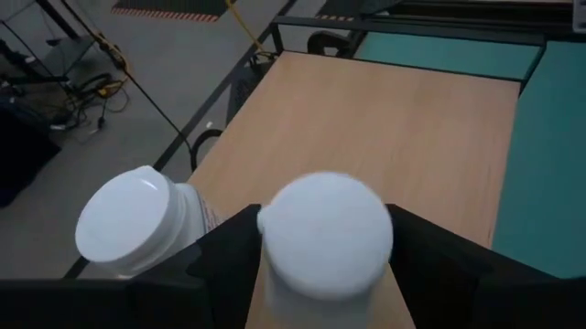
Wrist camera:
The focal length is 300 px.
3D distance between the surface at x=281, y=107 and the surface at x=107, y=173	188 cm
3D distance between the surface at x=73, y=96 and the surface at x=388, y=148	286 cm
3D distance between the surface at x=343, y=124 and the surface at x=538, y=61	35 cm
depth at the surface at x=538, y=61	39 cm
distance camera to the surface at x=281, y=107	26 cm
the surface at x=107, y=173 depth estimate	176 cm
